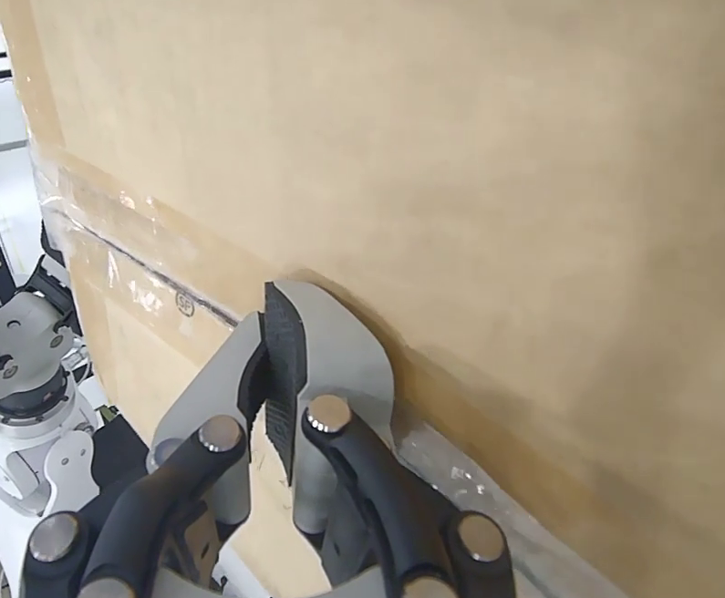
Prompt: Where along the depth axis is the surface at (347,167), counting from the camera (centimetres)?
Response: Around 8.9 centimeters

Prompt: Depth estimate for the surface at (673,395), please. [centimetres]
Response: Around 7.2 centimeters

Prompt: I'd like the distance from the camera to the surface at (515,113). [centimetres]
Response: Around 6.7 centimeters

Prompt: is the surface at (96,313) behind the surface at (160,335) depth-wise
Response: Yep

Prompt: How far does the camera sit from the surface at (261,321) (centimetres)?
Response: Around 11.1 centimeters

Prompt: I want to know how far the surface at (188,190) is from the camera. [centimetres]
Response: Around 12.3 centimeters

Prompt: how far is it the surface at (96,313) to the surface at (160,335)
[centimetres]
Response: Around 6.1 centimeters

